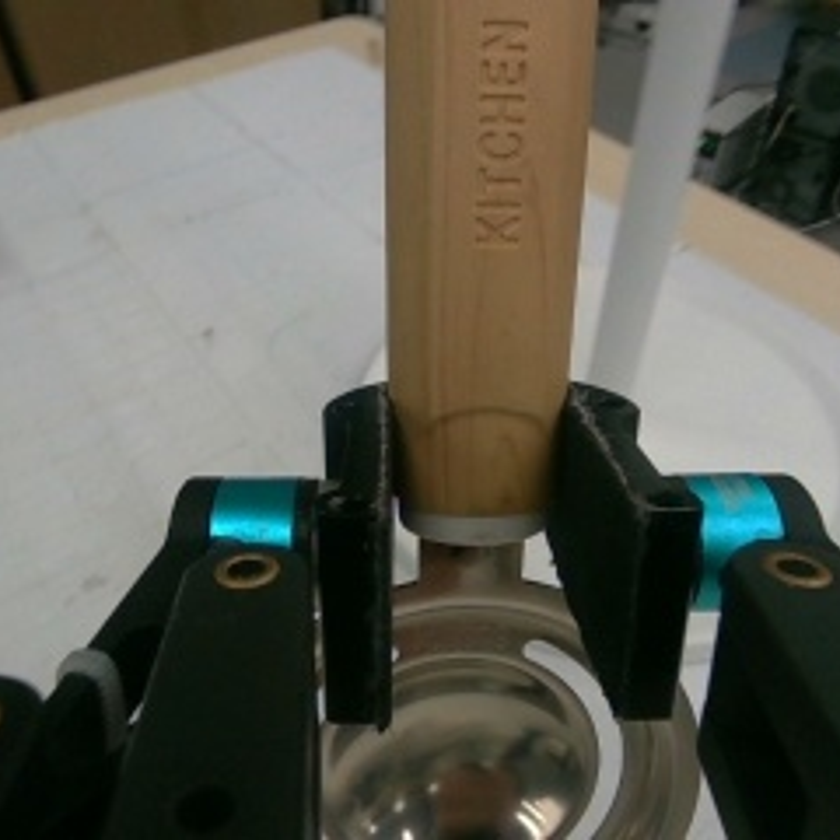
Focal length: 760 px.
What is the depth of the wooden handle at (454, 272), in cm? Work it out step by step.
Actual size: about 2.4 cm
Edges: (386, 272), (575, 272)
Apparent size = 575 - 386 = 189 px
Distance = focal length * actual size / apparent size = 760 * 2.4 / 189 = 9.7 cm
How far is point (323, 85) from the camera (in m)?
0.591
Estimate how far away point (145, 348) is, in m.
0.376
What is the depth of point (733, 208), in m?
0.429
